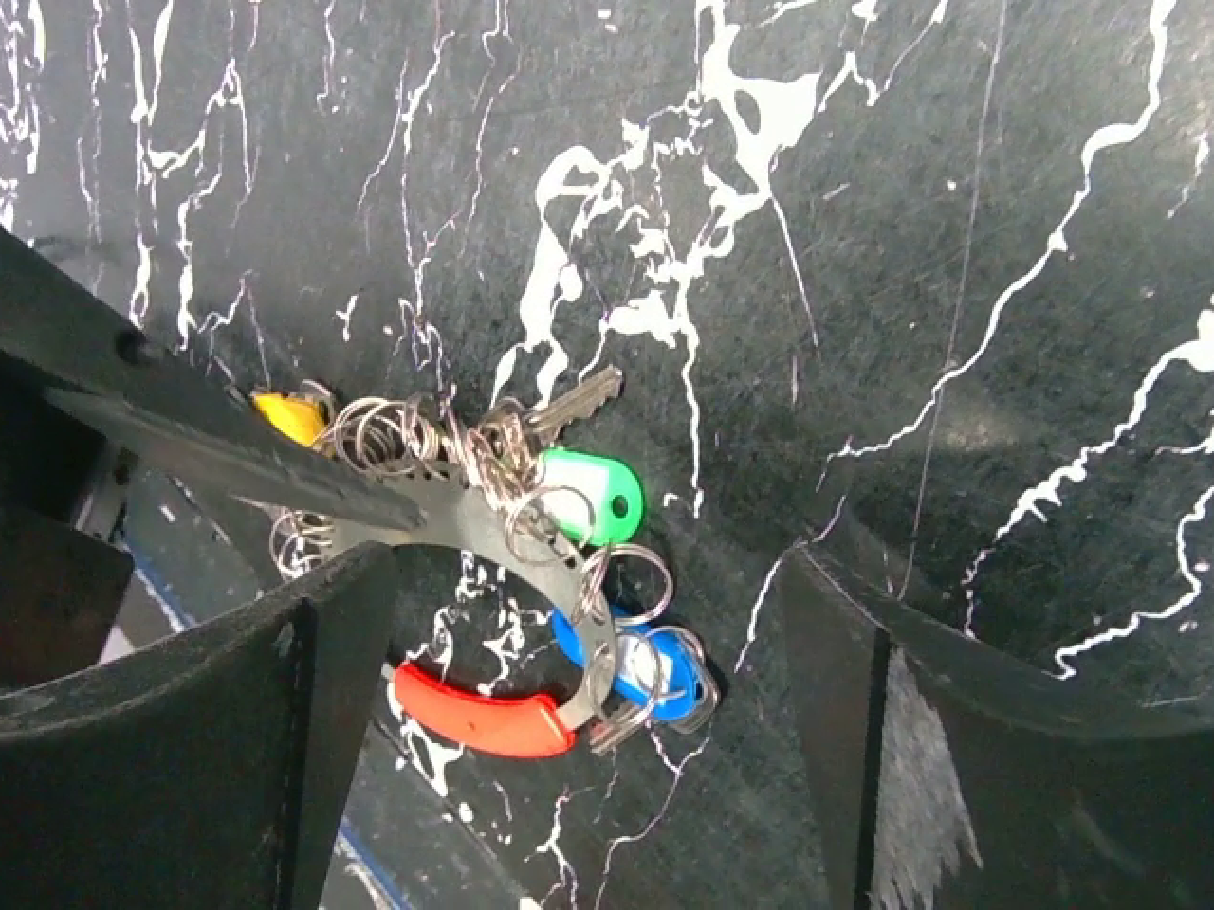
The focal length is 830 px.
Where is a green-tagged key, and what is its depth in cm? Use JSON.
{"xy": [592, 484], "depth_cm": 20.8}
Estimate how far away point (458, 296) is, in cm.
22.6
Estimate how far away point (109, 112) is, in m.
0.320
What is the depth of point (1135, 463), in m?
0.138
